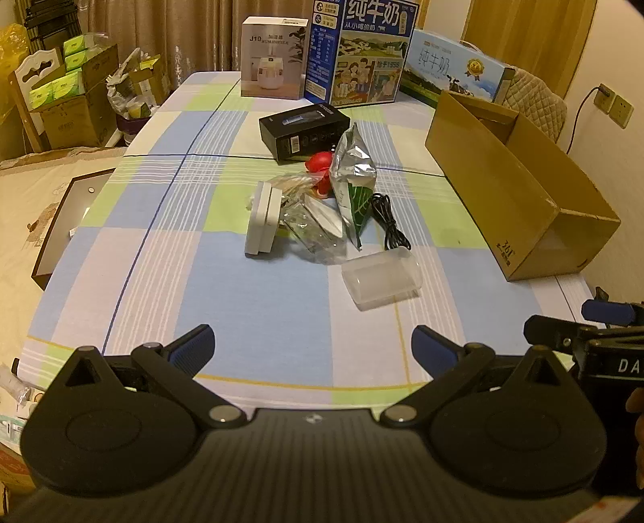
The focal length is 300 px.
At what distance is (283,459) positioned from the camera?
47 mm

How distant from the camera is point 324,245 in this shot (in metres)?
0.311

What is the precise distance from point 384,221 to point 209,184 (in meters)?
0.246

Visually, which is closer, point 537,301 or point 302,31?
point 537,301

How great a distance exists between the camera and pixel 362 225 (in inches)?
14.33

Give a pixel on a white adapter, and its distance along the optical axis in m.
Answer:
[262, 219], 0.284 m

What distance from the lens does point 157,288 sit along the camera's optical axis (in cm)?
28.2

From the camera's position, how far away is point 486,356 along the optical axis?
8.0 centimetres

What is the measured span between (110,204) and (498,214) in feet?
1.787

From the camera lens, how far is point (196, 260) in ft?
1.026

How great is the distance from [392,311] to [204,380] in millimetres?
195

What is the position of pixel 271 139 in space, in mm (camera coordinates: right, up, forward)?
(-66, 177, 434)

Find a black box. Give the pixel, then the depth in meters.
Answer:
(304, 131), 0.426 meters

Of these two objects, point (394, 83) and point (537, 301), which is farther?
point (394, 83)

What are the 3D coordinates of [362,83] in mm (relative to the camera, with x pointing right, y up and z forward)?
(107, 380, 581)

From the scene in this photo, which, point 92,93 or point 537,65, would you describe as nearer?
point 537,65

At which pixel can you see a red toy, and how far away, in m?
(320,167), 0.404 m

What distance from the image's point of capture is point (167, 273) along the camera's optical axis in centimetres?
29.7

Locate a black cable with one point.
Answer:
(389, 222)

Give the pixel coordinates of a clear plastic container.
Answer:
(381, 279)

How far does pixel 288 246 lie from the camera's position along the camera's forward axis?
1.113ft

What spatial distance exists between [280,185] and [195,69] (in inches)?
60.79

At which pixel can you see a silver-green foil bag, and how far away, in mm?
[354,181], 332 mm
